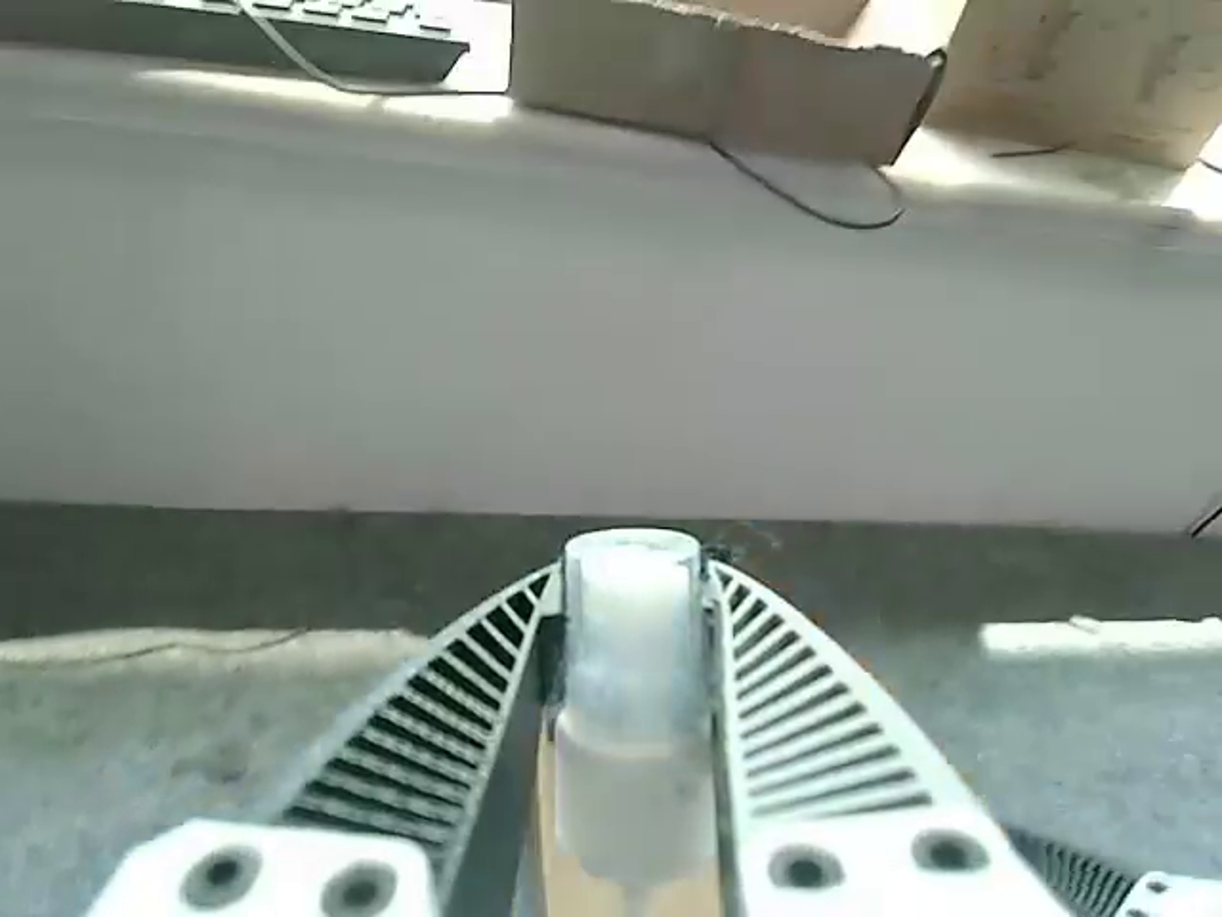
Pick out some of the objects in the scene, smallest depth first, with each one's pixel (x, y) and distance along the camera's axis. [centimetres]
1. cardboard box: [810, 79]; 36.1 cm
2. cardboard box: [1133, 79]; 46.0 cm

